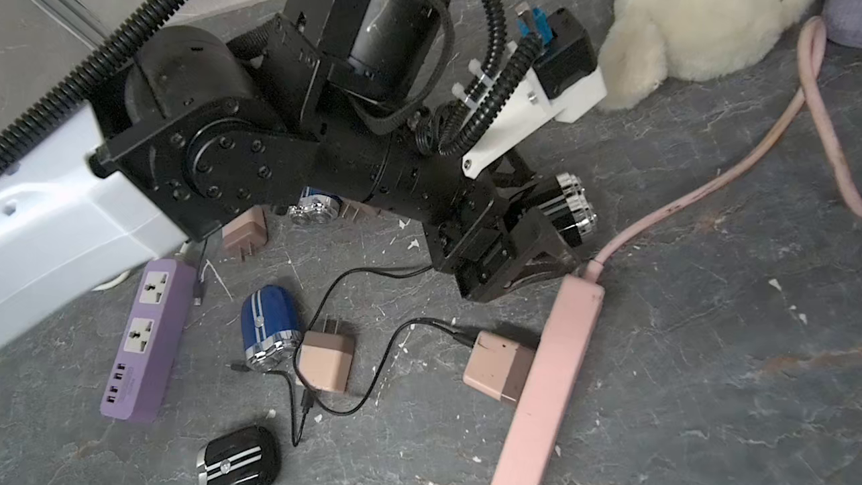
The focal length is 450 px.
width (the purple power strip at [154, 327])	5.7 cm.
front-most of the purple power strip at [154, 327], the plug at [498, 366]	The plug.
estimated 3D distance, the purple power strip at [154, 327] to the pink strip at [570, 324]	40.8 cm.
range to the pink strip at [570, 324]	30.4 cm.
